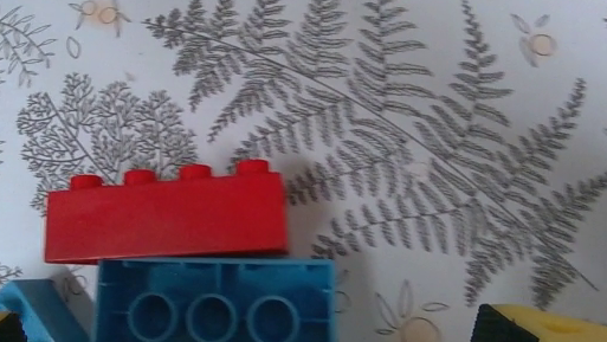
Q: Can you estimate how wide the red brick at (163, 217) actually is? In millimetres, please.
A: approx. 20mm
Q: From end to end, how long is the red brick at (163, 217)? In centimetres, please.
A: approx. 6.5cm
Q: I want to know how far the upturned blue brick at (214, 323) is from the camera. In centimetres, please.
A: approx. 12.3cm
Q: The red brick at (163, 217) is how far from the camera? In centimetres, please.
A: approx. 12.2cm
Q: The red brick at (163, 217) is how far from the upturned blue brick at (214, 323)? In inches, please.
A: approx. 1.2in
